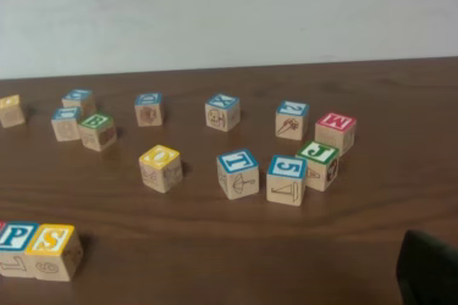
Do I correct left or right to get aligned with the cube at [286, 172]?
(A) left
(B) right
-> B
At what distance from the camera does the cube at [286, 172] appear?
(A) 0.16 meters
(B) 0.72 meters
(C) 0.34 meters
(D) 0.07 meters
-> C
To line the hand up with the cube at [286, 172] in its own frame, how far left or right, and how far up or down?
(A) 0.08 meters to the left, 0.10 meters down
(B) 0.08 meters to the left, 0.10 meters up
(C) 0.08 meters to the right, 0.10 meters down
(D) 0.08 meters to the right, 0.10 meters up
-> C
